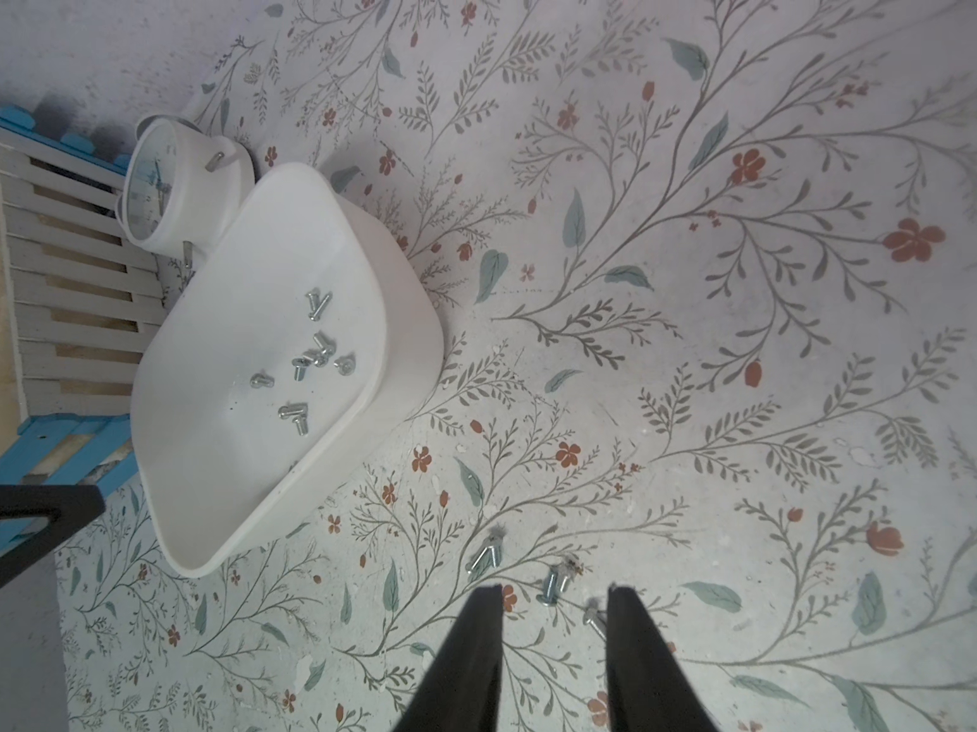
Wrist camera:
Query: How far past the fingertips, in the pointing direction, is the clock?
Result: About 293 mm
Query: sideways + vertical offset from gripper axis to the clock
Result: 288 mm to the left; 63 mm up
